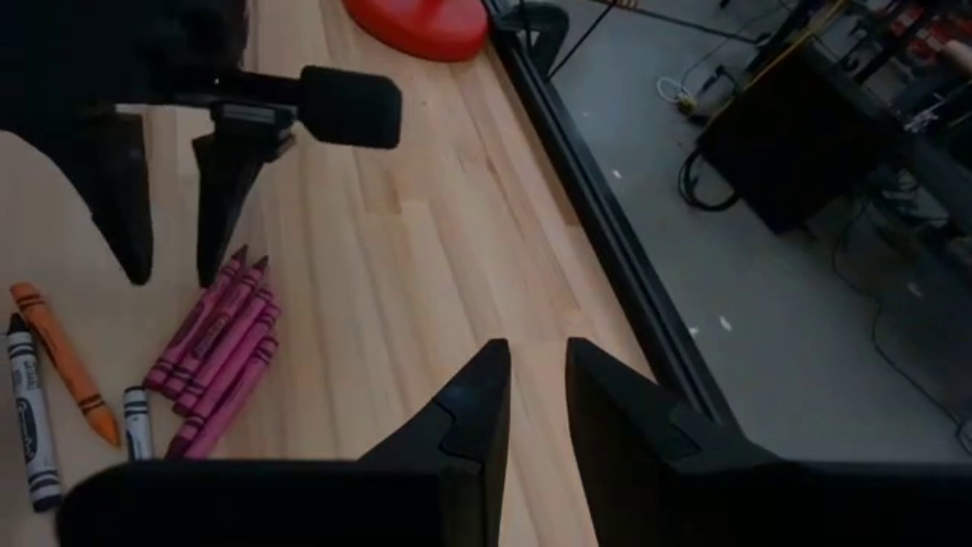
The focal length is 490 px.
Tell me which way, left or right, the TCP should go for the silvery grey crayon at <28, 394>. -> Left
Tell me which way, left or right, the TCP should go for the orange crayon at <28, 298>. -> Left
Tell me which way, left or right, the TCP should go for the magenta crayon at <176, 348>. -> Left
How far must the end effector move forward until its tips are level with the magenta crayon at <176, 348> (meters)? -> 0.116 m
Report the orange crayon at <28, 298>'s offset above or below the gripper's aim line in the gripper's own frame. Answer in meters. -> Down 0.034 m
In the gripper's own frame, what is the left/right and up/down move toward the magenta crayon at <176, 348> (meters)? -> Left 0.166 m, then down 0.062 m
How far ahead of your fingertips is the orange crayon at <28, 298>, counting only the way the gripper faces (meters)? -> 0.113 m
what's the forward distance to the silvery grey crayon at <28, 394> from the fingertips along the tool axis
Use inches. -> 3.2 in
